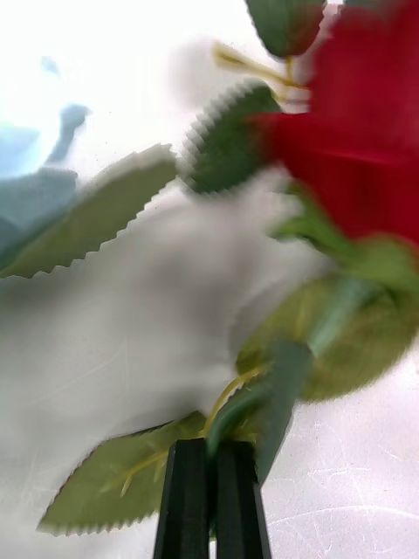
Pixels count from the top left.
How far into the scene is pixel 203,384, counting from the camera? (Unit: cm) Format: JSON
Answer: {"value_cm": 12.0}
What's the depth to pixel 75,417? (Unit: cm) Format: JSON
Answer: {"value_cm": 11.9}
How far away from the viewer does pixel 46,219 sit? (Unit: cm) Format: JSON
Answer: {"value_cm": 12.2}
i need the depth for pixel 340,522
(Unit: cm) Format: JSON
Answer: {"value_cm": 11.5}
Let me know the depth of pixel 233,48. (Unit: cm) Format: JSON
Answer: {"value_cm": 13.3}
Depth estimate for pixel 233,9, please. (Unit: cm) Format: JSON
Answer: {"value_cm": 13.5}
